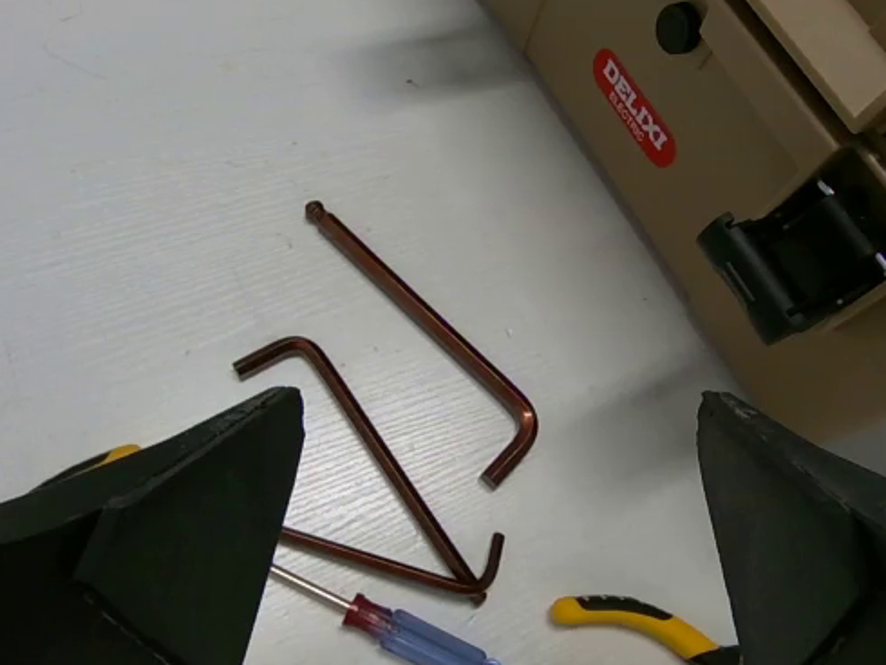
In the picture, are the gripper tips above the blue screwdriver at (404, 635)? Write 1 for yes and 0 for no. 1
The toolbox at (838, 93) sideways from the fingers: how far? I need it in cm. 12.1 centimetres right
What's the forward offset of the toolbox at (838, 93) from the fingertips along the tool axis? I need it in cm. 15.1 centimetres
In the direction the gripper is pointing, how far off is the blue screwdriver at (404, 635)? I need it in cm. 0.8 centimetres
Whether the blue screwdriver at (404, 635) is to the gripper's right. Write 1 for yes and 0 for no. 0
